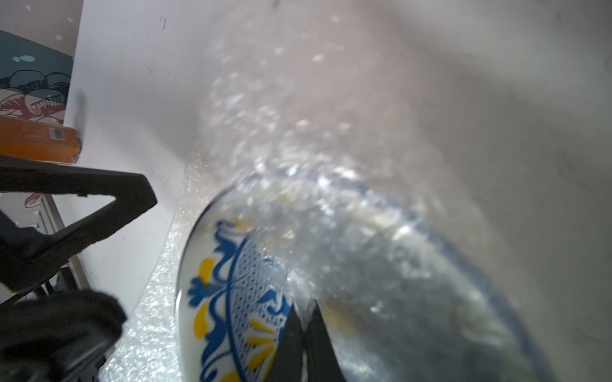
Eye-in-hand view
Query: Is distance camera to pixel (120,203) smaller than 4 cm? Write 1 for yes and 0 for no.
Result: 0
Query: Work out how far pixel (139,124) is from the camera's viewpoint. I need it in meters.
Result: The camera is 0.230 m from pixel (139,124).
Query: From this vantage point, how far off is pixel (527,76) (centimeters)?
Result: 7.8 cm from the camera.
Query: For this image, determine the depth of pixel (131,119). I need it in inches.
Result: 9.5 in.
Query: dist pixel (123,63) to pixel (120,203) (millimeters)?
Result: About 249 mm apart.
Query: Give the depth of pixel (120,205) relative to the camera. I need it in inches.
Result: Roughly 4.0 in from the viewpoint.
